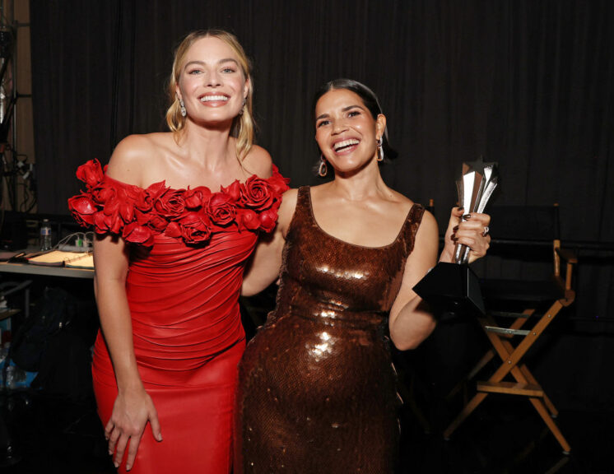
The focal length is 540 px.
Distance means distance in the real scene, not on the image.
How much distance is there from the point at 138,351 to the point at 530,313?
8.38 ft

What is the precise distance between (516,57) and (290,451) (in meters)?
3.56

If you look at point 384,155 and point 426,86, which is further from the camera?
point 426,86

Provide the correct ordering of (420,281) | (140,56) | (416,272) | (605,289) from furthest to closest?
1. (140,56)
2. (605,289)
3. (416,272)
4. (420,281)

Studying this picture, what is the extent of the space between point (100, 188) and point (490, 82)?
3392 mm

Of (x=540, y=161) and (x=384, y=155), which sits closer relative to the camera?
(x=384, y=155)

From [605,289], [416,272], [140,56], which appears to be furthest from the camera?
[140,56]

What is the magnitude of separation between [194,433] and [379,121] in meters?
1.10

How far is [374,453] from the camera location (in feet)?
4.84

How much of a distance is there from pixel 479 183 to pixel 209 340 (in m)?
0.90

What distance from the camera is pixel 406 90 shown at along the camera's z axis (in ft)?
13.9

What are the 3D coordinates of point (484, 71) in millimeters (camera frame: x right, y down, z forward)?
(1341, -1254, 4062)

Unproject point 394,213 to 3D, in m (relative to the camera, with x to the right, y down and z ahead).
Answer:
(0.26, -0.07, 1.58)

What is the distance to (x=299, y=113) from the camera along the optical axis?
14.8 ft

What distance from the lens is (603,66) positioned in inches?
153

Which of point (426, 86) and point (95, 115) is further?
point (95, 115)

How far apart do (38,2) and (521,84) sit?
4433 millimetres

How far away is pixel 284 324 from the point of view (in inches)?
60.1

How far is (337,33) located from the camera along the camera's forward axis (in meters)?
4.40

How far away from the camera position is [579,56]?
391 centimetres

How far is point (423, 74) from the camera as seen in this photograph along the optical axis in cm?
420

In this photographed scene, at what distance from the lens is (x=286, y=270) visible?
159 cm

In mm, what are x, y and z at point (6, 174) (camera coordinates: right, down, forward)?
(-2898, -606, 5176)
